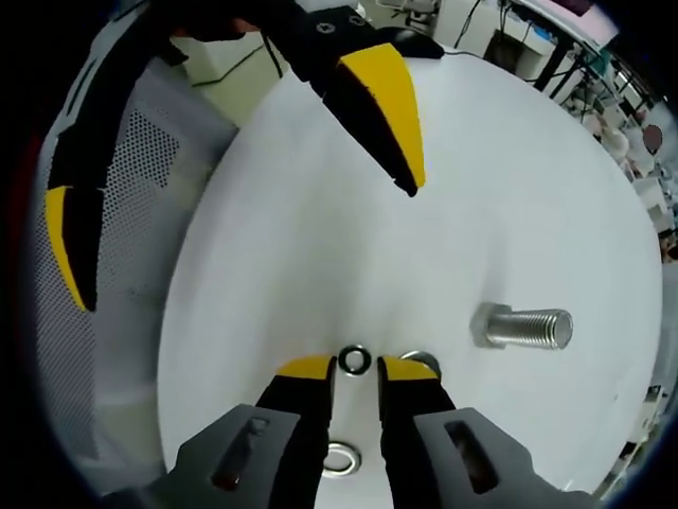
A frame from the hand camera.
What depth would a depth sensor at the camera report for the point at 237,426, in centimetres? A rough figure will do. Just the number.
5
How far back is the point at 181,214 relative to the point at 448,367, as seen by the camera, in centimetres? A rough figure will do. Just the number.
3
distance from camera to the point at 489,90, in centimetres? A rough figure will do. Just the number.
18
